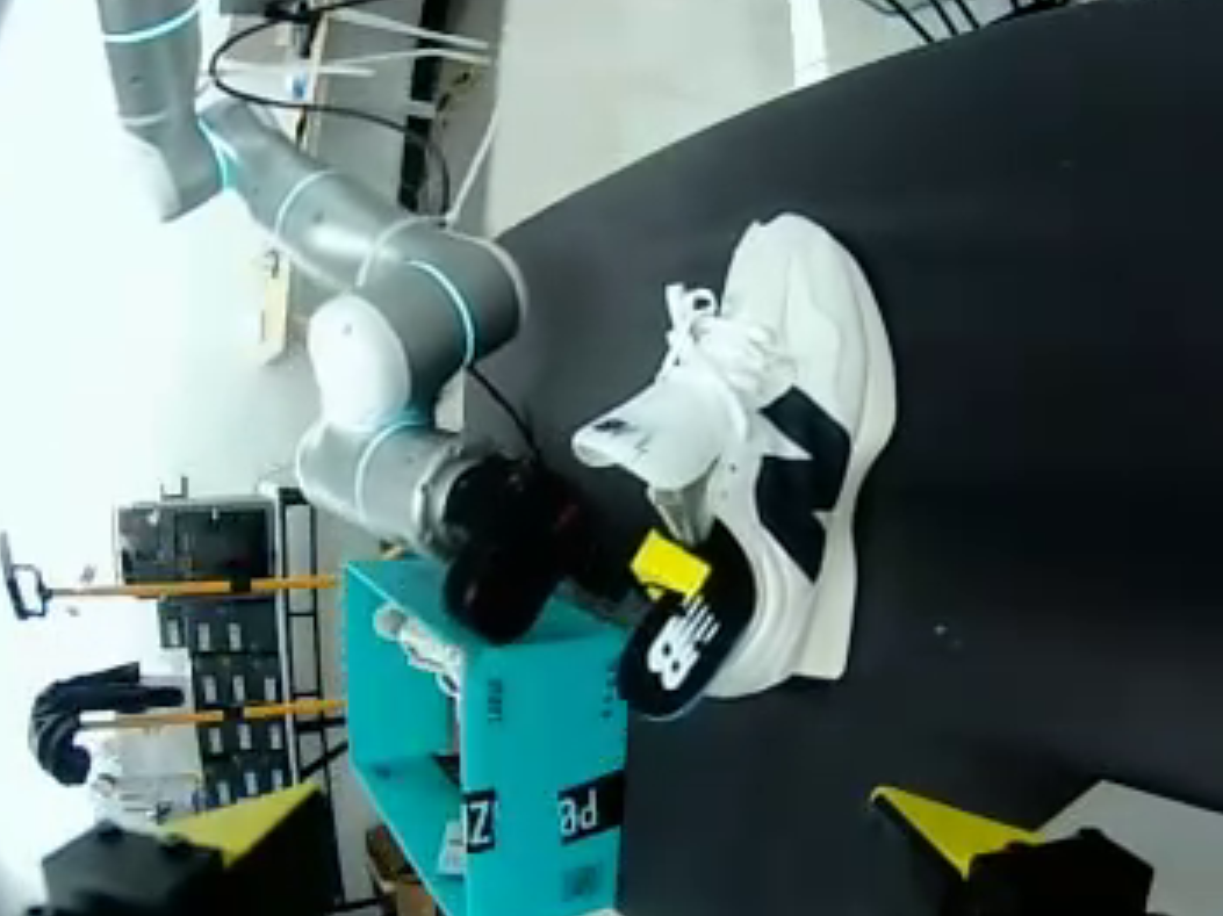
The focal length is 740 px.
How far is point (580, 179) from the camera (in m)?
2.095
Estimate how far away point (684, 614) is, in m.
0.406
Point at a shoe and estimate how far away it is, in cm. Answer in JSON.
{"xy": [761, 423], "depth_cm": 39.3}
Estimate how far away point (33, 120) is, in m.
2.174
